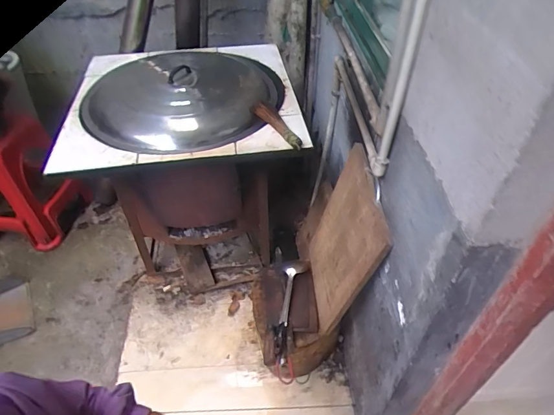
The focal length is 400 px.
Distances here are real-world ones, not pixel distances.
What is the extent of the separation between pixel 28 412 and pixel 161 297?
4.134 feet

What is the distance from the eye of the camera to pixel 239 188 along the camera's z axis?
119.9 cm

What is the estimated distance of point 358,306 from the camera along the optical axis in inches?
44.43

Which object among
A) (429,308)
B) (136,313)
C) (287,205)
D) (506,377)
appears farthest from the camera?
(287,205)

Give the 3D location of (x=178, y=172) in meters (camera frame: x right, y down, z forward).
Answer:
(-0.275, -0.098, 1.117)

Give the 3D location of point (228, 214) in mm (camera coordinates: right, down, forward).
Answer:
(-157, 22, 1287)

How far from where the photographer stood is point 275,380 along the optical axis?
4.228 feet

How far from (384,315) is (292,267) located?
0.385 m

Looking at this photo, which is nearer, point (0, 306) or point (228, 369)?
point (228, 369)

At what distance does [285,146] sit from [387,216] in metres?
0.356

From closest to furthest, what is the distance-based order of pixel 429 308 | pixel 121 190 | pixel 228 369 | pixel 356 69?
pixel 429 308 → pixel 356 69 → pixel 121 190 → pixel 228 369

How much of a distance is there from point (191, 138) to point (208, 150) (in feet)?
0.321

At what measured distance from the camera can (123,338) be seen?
4.742ft

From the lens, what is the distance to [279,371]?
4.193 feet

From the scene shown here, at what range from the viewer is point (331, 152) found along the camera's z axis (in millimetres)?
1334

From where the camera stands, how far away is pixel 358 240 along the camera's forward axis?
0.968m

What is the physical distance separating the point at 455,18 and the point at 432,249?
35.1 centimetres

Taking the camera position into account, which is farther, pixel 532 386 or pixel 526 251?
pixel 532 386

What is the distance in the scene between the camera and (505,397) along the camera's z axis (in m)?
1.127

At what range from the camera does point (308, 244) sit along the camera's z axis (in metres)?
1.445

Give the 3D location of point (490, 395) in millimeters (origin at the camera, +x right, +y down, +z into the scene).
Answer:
(598, 527, 1123)

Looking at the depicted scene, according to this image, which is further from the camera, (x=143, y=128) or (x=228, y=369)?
(x=228, y=369)

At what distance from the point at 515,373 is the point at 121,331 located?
4.114ft
